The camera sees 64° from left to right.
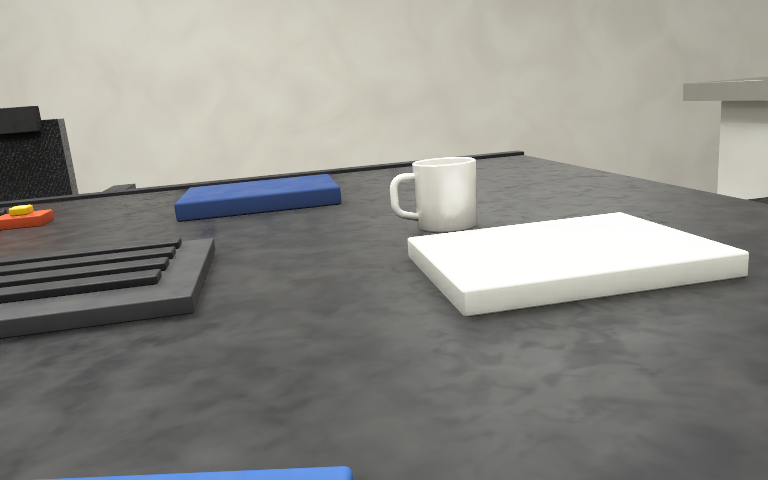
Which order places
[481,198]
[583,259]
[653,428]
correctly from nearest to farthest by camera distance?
[653,428]
[583,259]
[481,198]

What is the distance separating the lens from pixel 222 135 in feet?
11.156

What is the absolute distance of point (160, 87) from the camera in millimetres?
3291

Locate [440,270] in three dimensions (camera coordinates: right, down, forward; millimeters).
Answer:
(55, 30, 601)

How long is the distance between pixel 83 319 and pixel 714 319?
0.557m

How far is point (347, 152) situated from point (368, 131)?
17.0cm

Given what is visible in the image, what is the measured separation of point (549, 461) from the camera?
326mm

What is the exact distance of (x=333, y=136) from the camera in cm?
351.2

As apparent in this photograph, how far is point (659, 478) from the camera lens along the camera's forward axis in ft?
1.002

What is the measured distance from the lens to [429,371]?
44.2 cm

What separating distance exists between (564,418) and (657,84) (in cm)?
392.9

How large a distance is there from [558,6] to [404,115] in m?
1.100

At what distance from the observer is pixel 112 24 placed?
318.5cm

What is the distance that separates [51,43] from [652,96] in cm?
342.1

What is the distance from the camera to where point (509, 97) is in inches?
143.74

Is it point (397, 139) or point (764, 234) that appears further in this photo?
point (397, 139)

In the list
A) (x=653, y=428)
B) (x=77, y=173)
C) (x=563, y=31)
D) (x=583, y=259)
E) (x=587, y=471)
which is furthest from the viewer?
(x=563, y=31)

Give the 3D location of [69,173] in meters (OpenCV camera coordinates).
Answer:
(-0.927, -0.196, 1.821)

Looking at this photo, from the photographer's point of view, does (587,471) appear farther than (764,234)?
No

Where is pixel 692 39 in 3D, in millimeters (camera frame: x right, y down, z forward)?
(1889, -1228, 3784)

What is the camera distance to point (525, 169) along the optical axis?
4.690ft

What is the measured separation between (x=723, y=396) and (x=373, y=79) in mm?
3276

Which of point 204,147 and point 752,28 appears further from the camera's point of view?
point 752,28
